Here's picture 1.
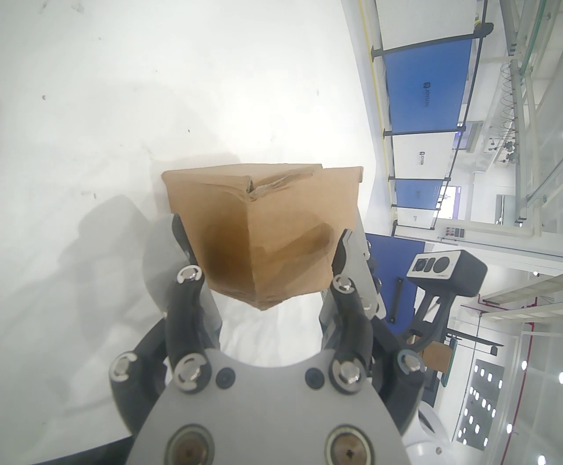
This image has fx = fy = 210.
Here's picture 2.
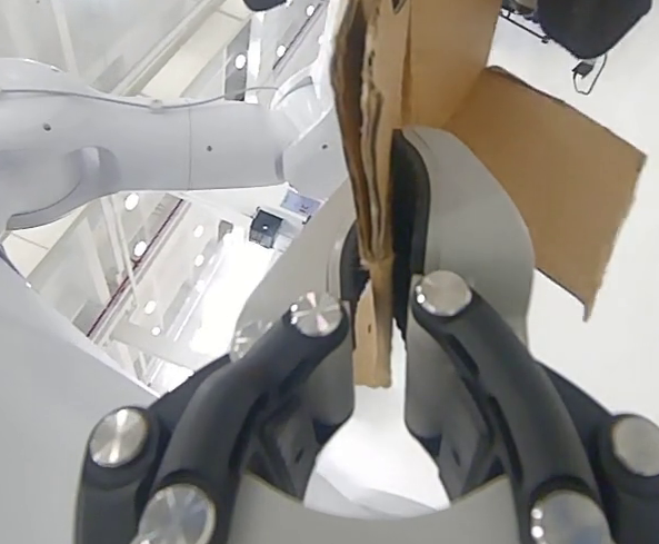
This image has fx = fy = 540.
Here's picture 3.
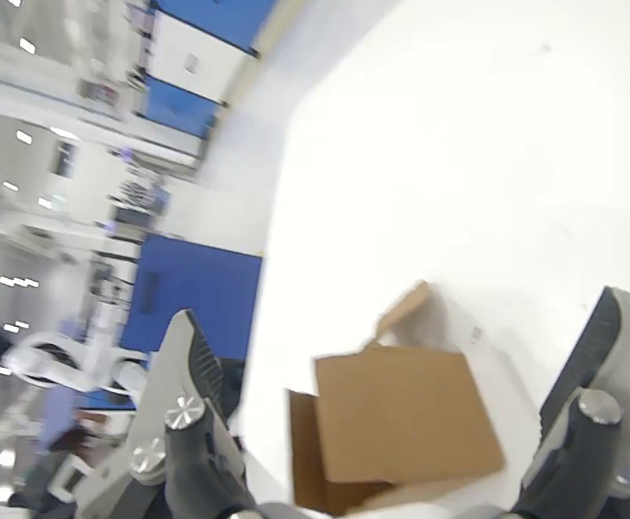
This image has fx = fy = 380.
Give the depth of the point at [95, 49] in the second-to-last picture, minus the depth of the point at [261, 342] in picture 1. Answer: 508.8 cm
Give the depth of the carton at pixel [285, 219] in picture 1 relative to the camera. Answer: approximately 10.4 cm
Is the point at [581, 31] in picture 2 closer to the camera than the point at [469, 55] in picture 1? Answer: yes
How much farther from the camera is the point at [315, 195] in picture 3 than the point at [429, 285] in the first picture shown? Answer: 33.7 cm
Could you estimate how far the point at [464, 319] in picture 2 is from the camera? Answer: approximately 8.2 cm
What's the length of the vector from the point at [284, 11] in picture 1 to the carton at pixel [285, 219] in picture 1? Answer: approximately 26.0 cm
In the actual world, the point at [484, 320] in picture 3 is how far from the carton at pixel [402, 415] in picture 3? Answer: approximately 9.1 cm
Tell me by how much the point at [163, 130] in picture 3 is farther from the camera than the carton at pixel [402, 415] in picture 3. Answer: approximately 520.2 cm
